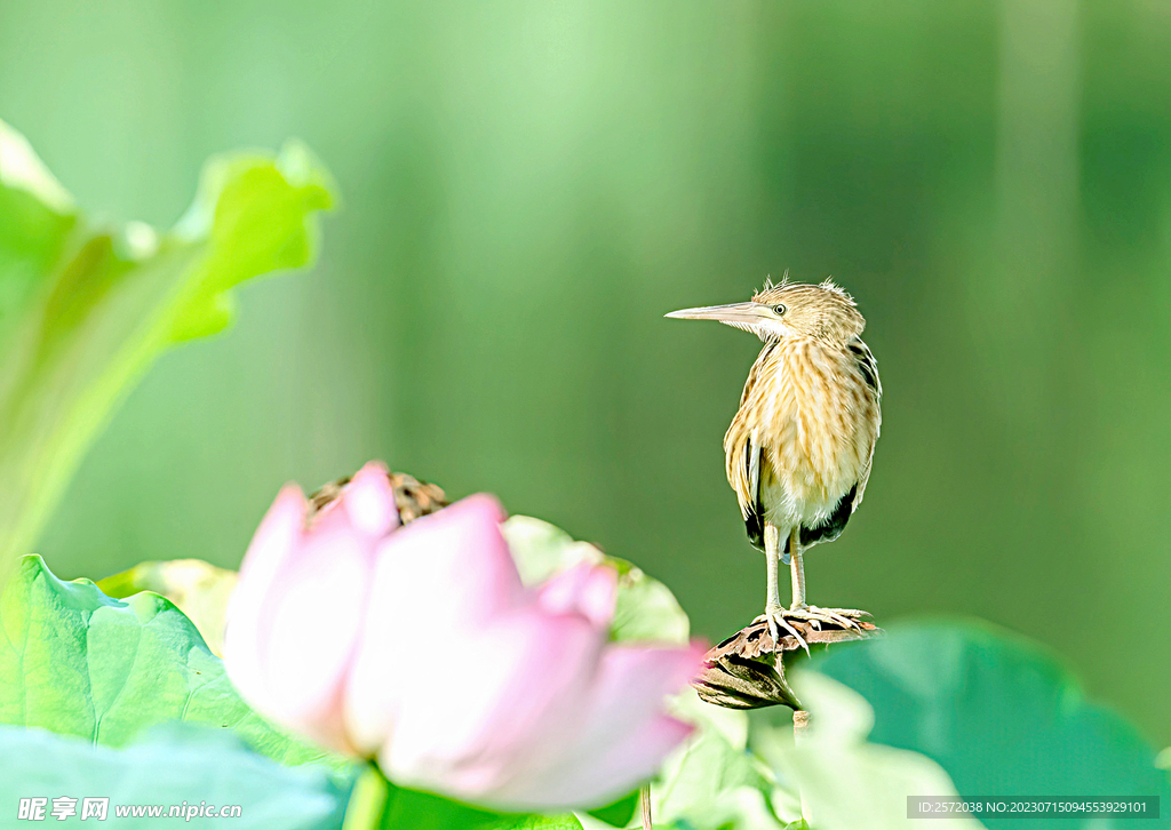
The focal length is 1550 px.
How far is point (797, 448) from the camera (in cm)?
91.2
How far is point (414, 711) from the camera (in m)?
0.631
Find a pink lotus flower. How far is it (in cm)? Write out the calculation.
Pixel: (445, 653)
Edges: (241, 569), (674, 744)
Size in the image = sqrt((674 - 241)^2 + (744 - 569)^2) = 467 px
True size ≈ 19.0 cm
Depth = focal length * true size / size in the image = 1550 * 19.0 / 467 = 63.1 cm
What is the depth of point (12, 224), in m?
0.642
